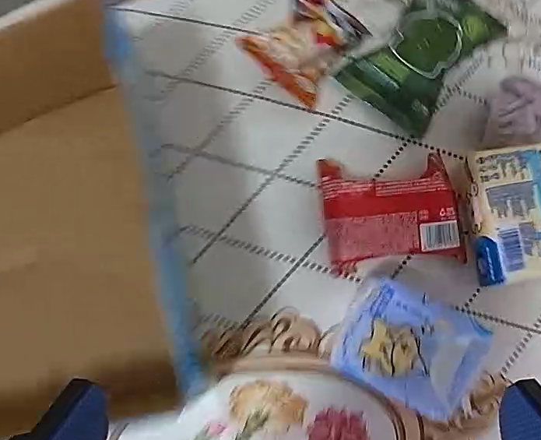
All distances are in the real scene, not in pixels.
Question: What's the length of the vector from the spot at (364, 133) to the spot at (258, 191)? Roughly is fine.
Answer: The Euclidean distance from the spot at (364, 133) to the spot at (258, 191) measures 4 inches.

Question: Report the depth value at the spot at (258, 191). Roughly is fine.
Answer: From the viewpoint of this photo, the spot at (258, 191) is 14 inches away.

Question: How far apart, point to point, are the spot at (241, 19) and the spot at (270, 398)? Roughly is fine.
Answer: The Euclidean distance from the spot at (241, 19) to the spot at (270, 398) measures 12 inches.

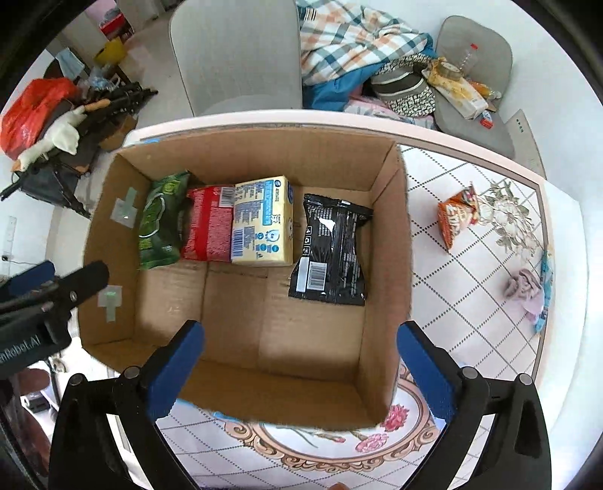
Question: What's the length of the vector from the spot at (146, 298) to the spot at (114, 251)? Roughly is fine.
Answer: The Euclidean distance from the spot at (146, 298) to the spot at (114, 251) measures 3 inches.

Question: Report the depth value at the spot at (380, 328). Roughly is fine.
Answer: From the viewpoint of this photo, the spot at (380, 328) is 8 inches away.

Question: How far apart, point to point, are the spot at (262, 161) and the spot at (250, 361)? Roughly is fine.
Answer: The Euclidean distance from the spot at (262, 161) to the spot at (250, 361) measures 9 inches.

